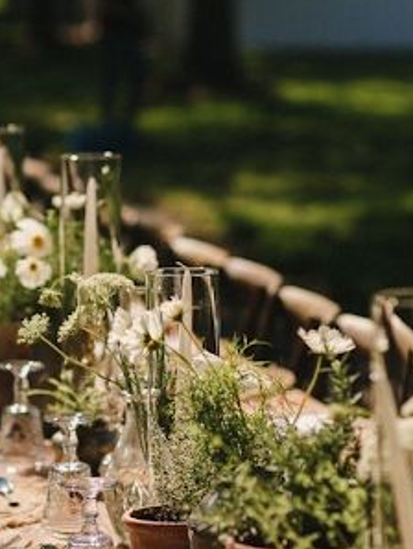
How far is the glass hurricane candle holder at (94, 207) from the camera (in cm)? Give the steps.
Opposite edges: (87, 152), (89, 276)
True size ≈ 29.7 cm
Apparent size = sqrt((89 - 87)^2 + (276 - 152)^2) = 124 px
Focal length ≈ 2360 px
Distance from the camera = focal length * true size / apparent size = 2360 * 29.7 / 124 = 565.3 cm
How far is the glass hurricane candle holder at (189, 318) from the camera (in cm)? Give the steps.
Opposite edges: (185, 265), (185, 356)
True size ≈ 15.9 cm
Apparent size = 356 - 265 = 91 px
Distance from the camera = focal length * true size / apparent size = 2360 * 15.9 / 91 = 412.4 cm
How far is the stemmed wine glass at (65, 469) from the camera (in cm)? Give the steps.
Opposite edges: (80, 414), (58, 534)
True size ≈ 23.2 cm
Apparent size = sqrt((80 - 58)^2 + (534 - 414)^2) = 122 px
Distance from the camera = focal length * true size / apparent size = 2360 * 23.2 / 122 = 448.8 cm
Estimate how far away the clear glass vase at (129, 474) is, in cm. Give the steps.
Opposite edges: (122, 417), (129, 547)
True size ≈ 24.0 cm
Apparent size = sqrt((129 - 122)^2 + (547 - 417)^2) = 130 px
Distance from the camera = focal length * true size / apparent size = 2360 * 24.0 / 130 = 435.7 cm
